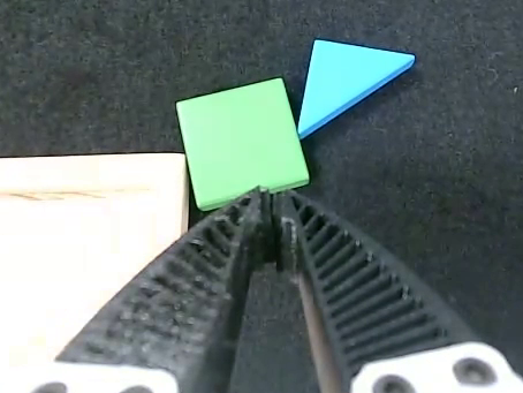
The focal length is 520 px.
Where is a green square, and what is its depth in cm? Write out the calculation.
Location: (243, 142)
Opposite edges: (187, 157), (296, 130)
Span in pixels = sqrt((296 - 187)^2 + (157 - 130)^2) = 112 px
Actual span ≈ 3.5 cm
Distance = focal length * actual span / span in pixels = 520 * 3.5 / 112 = 16.2 cm
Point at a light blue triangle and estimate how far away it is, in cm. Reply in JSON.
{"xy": [346, 78], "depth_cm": 17.3}
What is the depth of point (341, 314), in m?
0.09
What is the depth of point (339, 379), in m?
0.08
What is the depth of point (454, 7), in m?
0.19
